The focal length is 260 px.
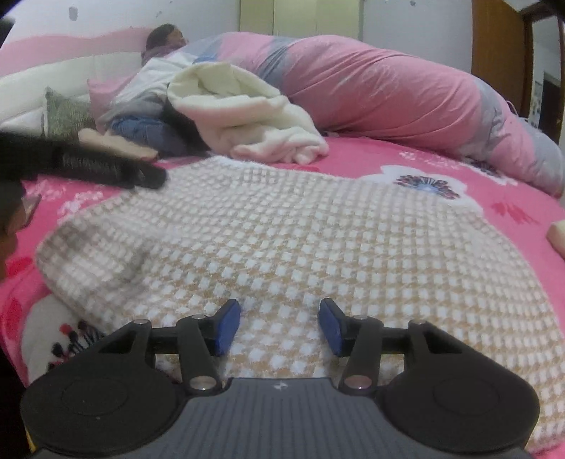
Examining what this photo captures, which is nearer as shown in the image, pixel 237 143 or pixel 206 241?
pixel 206 241

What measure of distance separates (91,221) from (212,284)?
0.139m

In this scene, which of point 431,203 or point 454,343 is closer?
point 454,343

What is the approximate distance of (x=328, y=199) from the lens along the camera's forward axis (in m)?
0.267

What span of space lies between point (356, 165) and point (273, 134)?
0.590ft

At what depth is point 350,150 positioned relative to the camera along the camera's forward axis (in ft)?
2.014

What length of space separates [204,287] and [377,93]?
665mm

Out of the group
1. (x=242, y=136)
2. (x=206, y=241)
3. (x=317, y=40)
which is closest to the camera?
(x=206, y=241)

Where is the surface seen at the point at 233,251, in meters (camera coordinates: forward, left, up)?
(0.198, 0.037, -0.016)

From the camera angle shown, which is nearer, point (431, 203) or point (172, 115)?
point (431, 203)

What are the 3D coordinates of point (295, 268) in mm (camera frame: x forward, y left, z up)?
(184, -9, -27)

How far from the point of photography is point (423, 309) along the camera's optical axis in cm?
14.7

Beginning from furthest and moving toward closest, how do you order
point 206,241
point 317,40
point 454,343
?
point 317,40 → point 206,241 → point 454,343

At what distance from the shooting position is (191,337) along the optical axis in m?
0.078

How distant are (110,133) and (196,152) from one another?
25.0 cm

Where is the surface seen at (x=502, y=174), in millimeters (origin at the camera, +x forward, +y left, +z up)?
(623, -699, 186)

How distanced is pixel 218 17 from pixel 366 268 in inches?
91.25

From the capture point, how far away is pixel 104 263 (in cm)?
15.8

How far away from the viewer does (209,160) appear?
0.368 metres

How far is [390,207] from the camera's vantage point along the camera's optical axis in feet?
0.824

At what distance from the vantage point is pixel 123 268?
15.7 centimetres

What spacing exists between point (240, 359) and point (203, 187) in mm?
221

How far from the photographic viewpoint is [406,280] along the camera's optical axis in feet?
0.560
